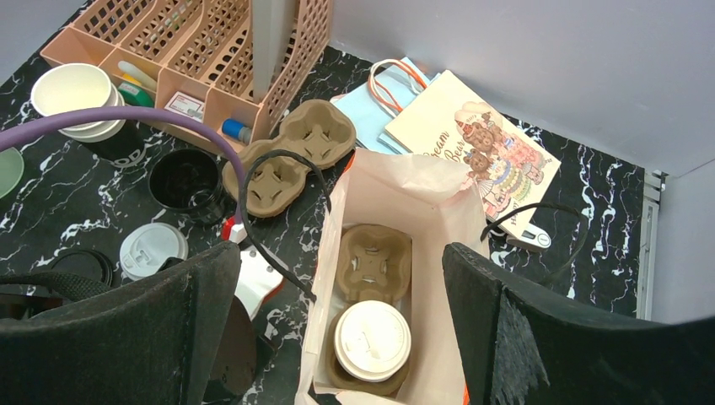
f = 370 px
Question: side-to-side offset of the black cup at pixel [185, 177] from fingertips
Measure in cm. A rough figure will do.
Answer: Maybe 23 cm left.

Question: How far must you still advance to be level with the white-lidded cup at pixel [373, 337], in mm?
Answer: Around 71 mm to go.

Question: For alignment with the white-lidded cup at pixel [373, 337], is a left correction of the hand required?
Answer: No.

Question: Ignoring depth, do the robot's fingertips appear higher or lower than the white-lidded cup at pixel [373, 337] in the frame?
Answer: In the frame, the robot's fingertips appear higher than the white-lidded cup at pixel [373, 337].

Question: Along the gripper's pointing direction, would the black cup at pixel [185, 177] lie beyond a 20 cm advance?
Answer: Yes.

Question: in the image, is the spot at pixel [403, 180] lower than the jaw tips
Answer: No.

